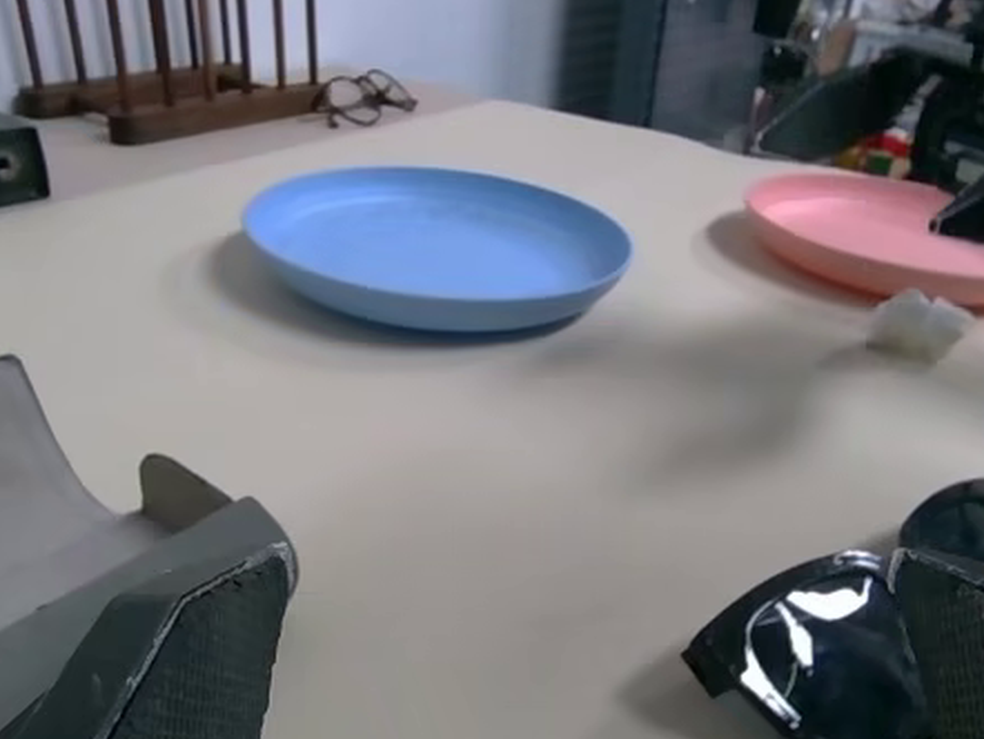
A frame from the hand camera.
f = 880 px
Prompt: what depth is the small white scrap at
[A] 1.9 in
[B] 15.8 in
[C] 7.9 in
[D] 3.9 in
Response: [B] 15.8 in

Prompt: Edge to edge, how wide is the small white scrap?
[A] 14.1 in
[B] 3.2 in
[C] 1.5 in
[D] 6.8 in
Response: [C] 1.5 in

